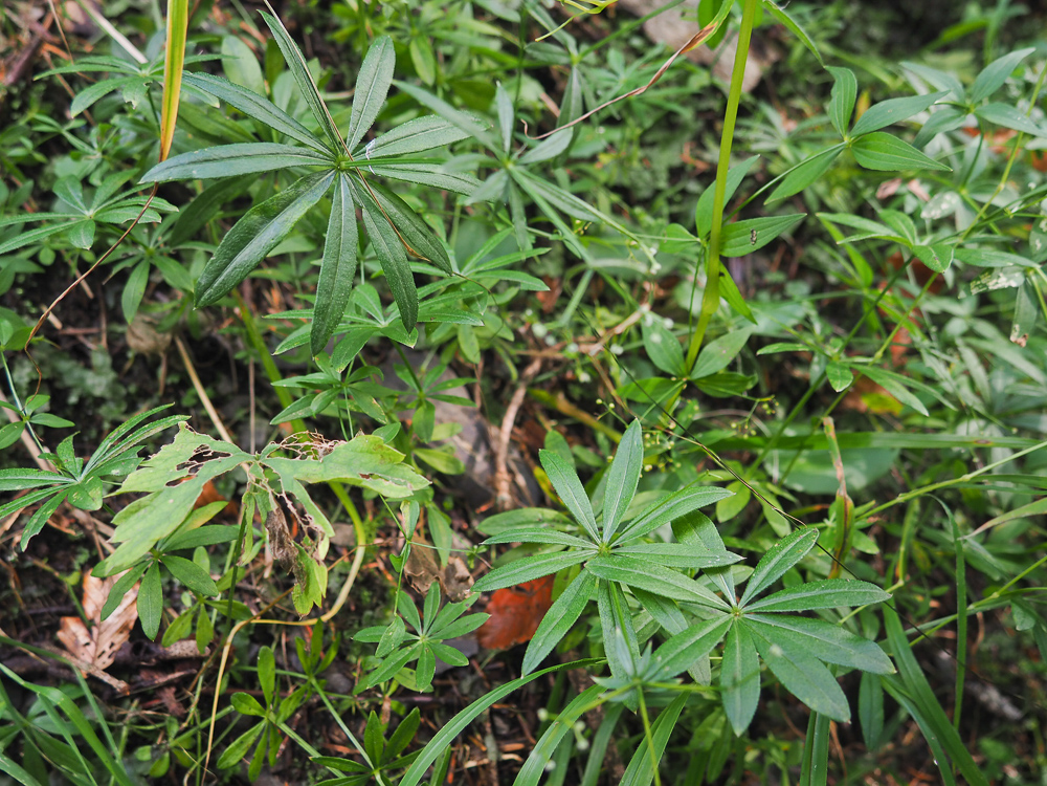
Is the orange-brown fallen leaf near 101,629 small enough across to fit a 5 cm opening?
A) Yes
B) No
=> A) Yes
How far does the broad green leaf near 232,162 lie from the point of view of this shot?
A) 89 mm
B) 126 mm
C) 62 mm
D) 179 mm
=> D) 179 mm
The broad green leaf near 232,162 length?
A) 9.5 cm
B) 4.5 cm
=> B) 4.5 cm
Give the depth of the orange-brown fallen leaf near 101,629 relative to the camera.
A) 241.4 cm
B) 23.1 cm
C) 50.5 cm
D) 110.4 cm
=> B) 23.1 cm
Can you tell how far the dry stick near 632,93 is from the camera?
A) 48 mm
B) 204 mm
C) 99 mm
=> B) 204 mm
